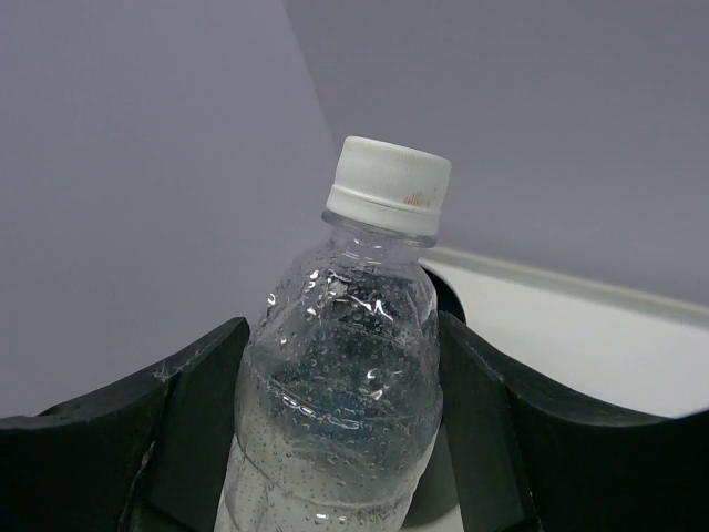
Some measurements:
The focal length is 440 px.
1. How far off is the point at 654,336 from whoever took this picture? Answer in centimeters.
Approximately 57.3 centimeters
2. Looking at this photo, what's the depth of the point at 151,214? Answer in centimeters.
Approximately 53.0 centimeters
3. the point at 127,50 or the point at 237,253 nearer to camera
The point at 127,50
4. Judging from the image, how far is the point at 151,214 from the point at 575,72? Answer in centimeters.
Approximately 51.3 centimeters
